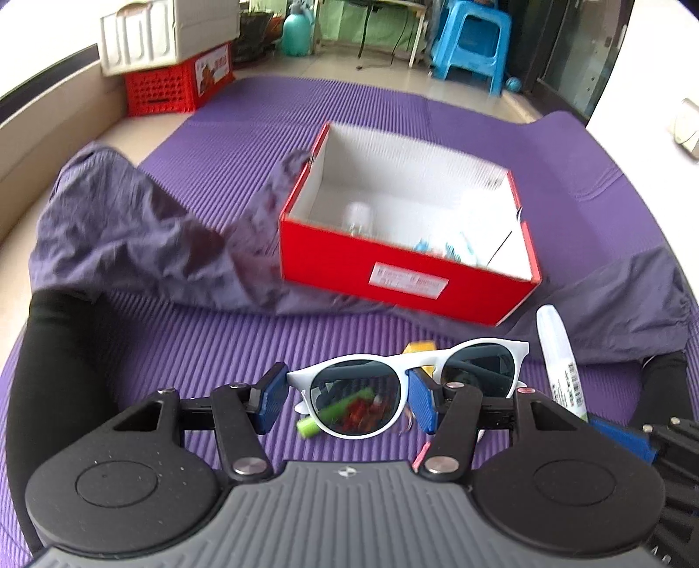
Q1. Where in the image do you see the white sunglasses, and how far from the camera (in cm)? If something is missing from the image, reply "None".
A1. 356,396, 14.8 cm

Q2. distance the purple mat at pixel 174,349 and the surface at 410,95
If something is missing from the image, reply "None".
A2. 101.3 cm

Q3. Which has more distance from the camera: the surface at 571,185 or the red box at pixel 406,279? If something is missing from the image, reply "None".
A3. the surface at 571,185

